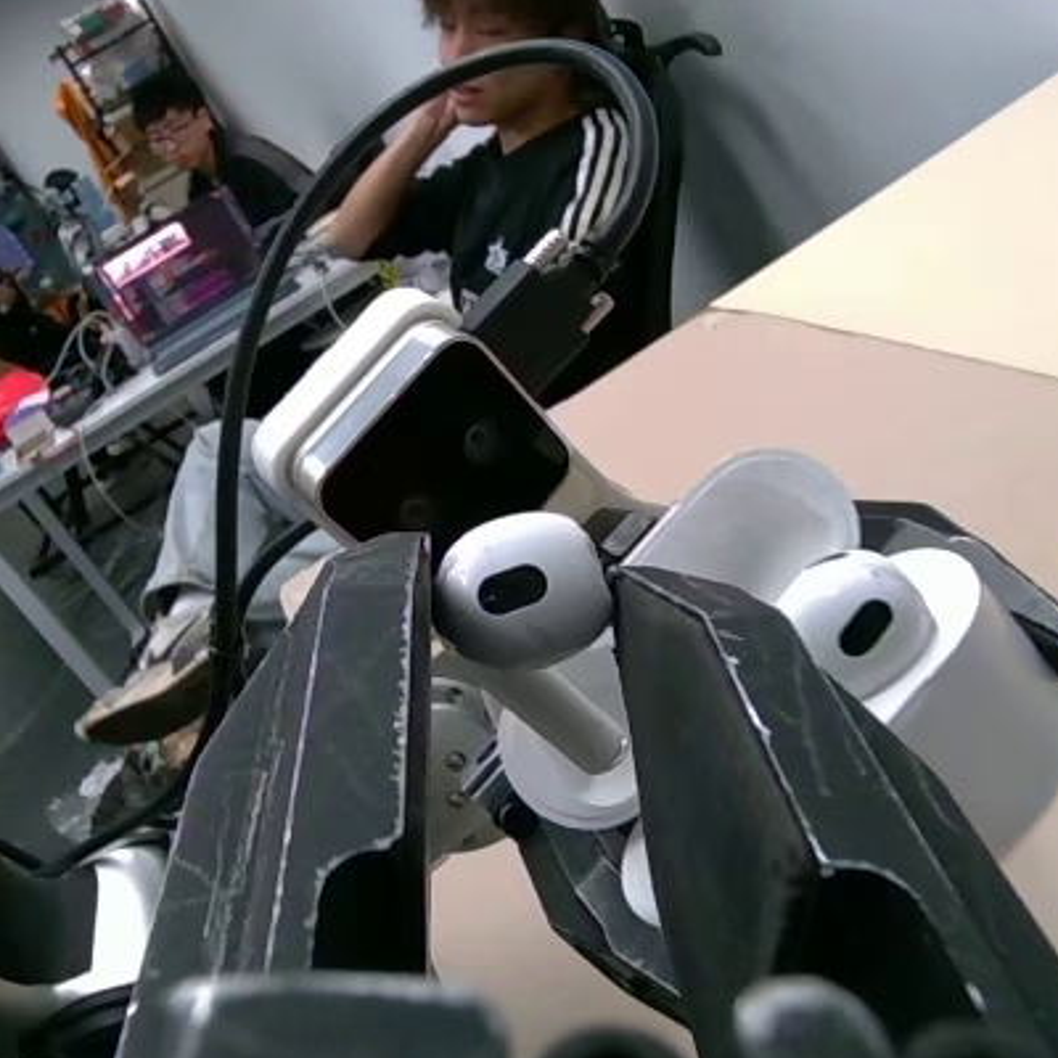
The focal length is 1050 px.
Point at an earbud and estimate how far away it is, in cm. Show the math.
Position in the image: (860, 614)
Opposite edges: (822, 561), (900, 674)
Size in pixels = √((900 − 822)² + (674 − 561)²) = 137 px
True size ≈ 1.5 cm
Depth = focal length × true size / size in pixels = 1050 × 1.5 / 137 = 11.5 cm
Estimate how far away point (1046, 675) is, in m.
0.122
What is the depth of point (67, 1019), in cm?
29.3
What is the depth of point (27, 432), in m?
1.567
